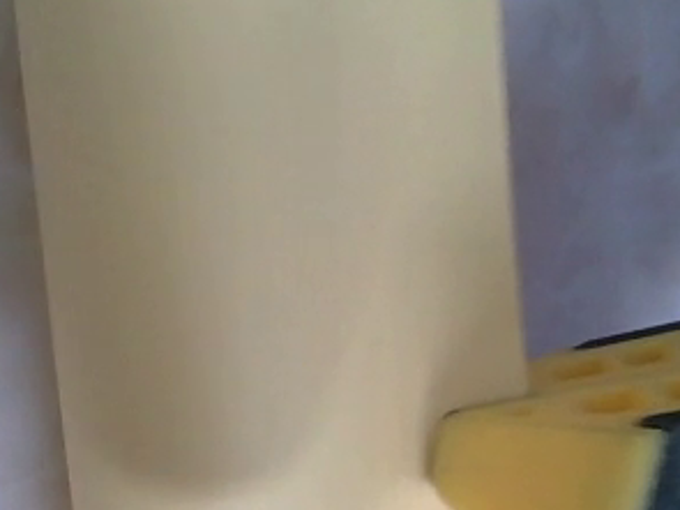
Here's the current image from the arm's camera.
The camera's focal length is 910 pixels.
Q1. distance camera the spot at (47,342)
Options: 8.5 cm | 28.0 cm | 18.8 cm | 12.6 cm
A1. 12.6 cm

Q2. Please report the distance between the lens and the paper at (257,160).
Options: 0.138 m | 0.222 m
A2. 0.138 m

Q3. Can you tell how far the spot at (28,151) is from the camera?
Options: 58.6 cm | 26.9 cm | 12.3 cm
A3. 12.3 cm

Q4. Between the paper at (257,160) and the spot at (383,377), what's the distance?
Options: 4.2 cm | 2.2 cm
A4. 4.2 cm

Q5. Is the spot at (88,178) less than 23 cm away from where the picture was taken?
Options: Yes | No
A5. Yes

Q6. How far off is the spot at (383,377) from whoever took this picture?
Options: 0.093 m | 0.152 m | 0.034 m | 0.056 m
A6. 0.152 m

